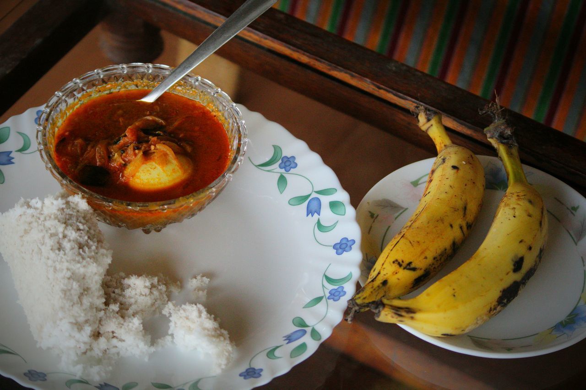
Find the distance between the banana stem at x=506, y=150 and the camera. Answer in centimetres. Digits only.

49.3

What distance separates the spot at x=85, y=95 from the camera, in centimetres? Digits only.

50.2

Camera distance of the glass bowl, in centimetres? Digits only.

51.4

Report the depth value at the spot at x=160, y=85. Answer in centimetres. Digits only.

50.0

